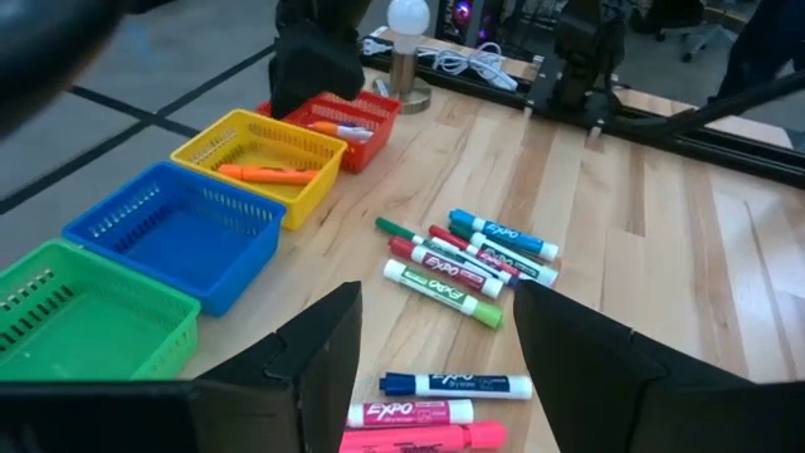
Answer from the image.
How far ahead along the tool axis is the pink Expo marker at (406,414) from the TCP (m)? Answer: 0.138
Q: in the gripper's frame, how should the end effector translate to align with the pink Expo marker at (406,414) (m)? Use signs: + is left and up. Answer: (+0.009, -0.173)
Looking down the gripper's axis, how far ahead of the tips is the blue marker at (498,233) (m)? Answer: 0.316
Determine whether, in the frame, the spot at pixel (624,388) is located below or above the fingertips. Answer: below
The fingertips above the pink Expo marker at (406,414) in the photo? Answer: yes
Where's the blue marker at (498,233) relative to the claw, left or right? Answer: right
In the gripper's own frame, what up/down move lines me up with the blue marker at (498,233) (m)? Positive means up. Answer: -0.098
